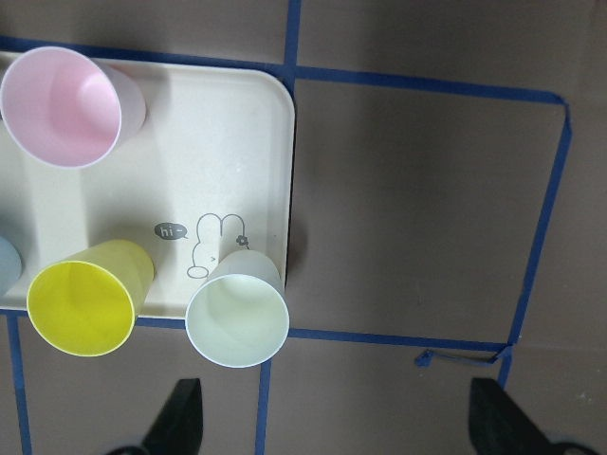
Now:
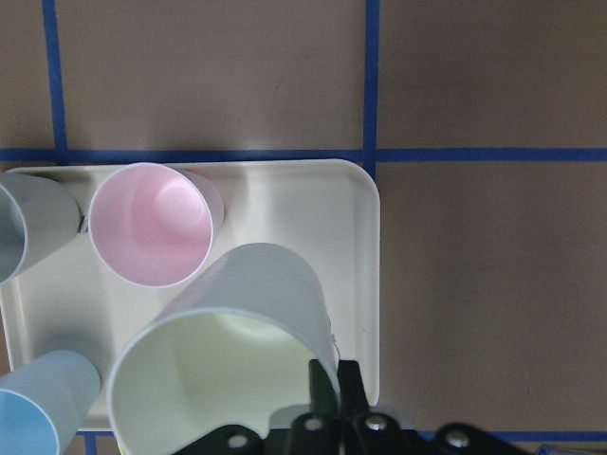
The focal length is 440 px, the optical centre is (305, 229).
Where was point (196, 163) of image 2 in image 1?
[119, 60]
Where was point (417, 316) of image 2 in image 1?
[323, 227]
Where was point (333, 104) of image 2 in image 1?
[257, 15]
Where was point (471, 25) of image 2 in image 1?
out of view
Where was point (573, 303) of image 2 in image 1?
[461, 227]
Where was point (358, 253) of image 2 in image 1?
[272, 164]
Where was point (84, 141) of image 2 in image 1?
[8, 27]
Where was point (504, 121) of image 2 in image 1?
[416, 51]
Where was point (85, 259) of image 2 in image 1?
[8, 147]
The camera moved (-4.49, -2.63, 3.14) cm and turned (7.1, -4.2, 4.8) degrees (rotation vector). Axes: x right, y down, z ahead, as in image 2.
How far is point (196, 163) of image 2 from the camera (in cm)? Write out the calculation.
Same point in image 1: (119, 60)
Lens distortion: small
With the camera's turn undone = (119, 60) rotated by (-7.1, 4.2, -4.8) degrees = (151, 137)
Parallax in x = 151 - 196 = -45 px
Pixels from centre = 151 - 305 = -154 px
Depth = (focal length · move right - pixels from centre · move ahead) / parallax = (440 · (-4.49) - (-154) · 3.14) / (-45) = (-1975.6 - (-483.56)) / (-45) = -1492.04 / (-45) = 33.2 cm
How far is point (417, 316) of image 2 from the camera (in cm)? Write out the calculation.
Same point in image 1: (323, 227)
Lens distortion: small
With the camera's turn undone = (323, 227) rotated by (-7.1, 4.2, -4.8) degrees = (358, 279)
Parallax in x = 358 - 417 = -59 px
Pixels from centre = 358 - 305 = 53 px
Depth = (focal length · move right - pixels from centre · move ahead) / parallax = (440 · (-4.49) - 53 · 3.14) / (-59) = (-1975.6 - 166.42) / (-59) = -2142.02 / (-59) = 36.3 cm
